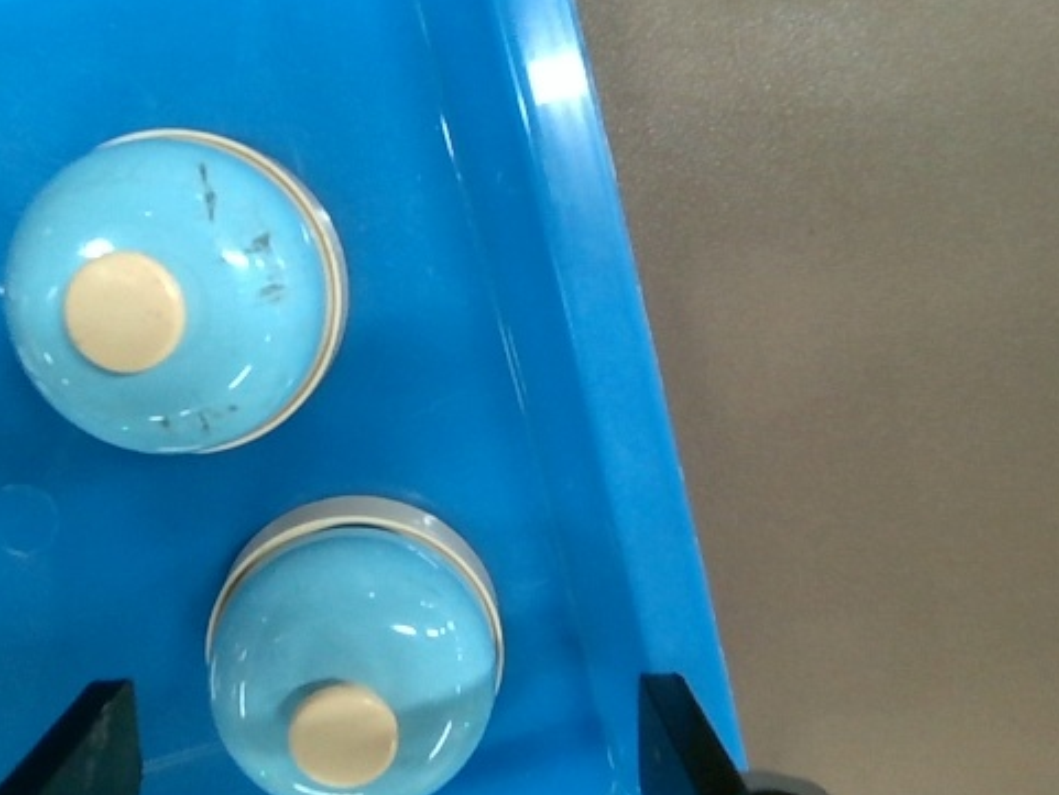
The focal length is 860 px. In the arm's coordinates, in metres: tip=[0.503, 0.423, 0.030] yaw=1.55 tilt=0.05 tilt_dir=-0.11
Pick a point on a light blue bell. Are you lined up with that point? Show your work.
Light blue bell: at (355, 655)
Where the gripper would land: (386, 692)
Offset right in the image ≈ -0.005 m
Offset up in the image ≈ 0.009 m
Image right, in the arm's axes = (cos(yaw), sin(yaw)) = (cos(1.55), sin(1.55)) = (0.021, 1.000)
Image up, in the arm's axes = (-sin(yaw), cos(yaw)) = (-1.000, 0.021)
Move = offset right × image right + offset up × image up = -0.005 × (0.021, 1.000) + 0.009 × (-1.000, 0.021) = (-0.009, -0.005) m
New position = tip + move = (0.503, 0.423) + (-0.009, -0.005) = (0.494, 0.418) m
Length of the move = √((-0.009)² + (-0.005)²) = 0.010 m
Lined up (within 0.02 m)? 0.010 < 0.02, so yes
